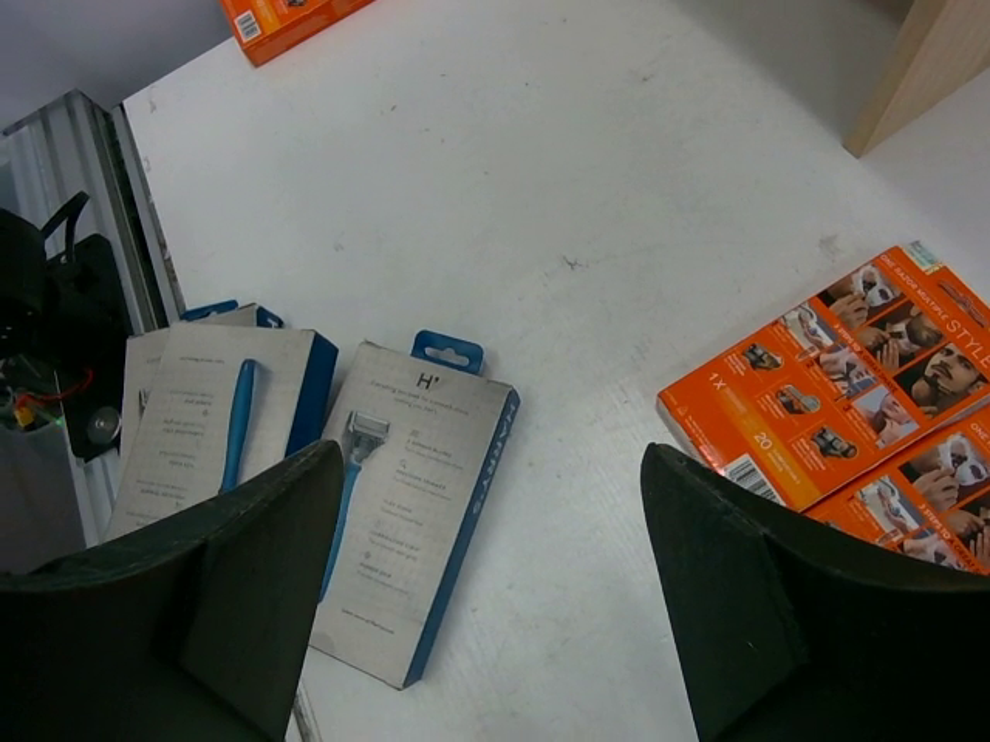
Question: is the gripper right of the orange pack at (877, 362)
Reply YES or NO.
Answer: NO

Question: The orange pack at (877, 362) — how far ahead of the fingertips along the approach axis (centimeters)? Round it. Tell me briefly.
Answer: 15cm or so.

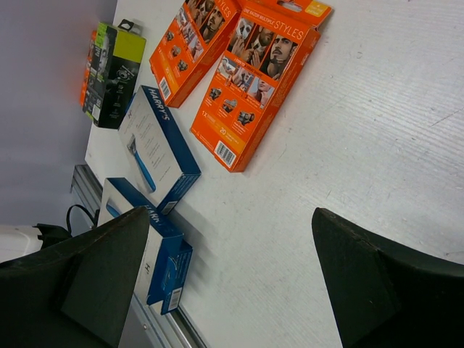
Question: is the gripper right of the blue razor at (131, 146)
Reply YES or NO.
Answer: YES

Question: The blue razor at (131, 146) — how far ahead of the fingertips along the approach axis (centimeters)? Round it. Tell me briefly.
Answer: 27cm or so.

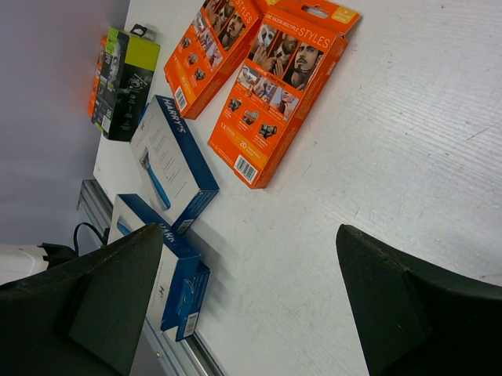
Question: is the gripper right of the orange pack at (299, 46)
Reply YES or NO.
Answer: NO

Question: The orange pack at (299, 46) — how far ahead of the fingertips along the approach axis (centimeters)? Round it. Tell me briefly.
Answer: 21cm or so.

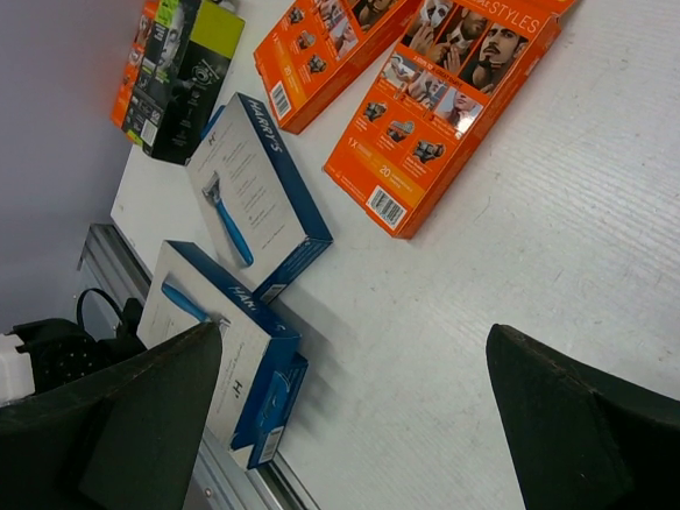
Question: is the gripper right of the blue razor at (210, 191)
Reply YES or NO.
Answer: YES

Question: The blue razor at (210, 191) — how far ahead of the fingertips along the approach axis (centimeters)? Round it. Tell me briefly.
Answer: 29cm or so.

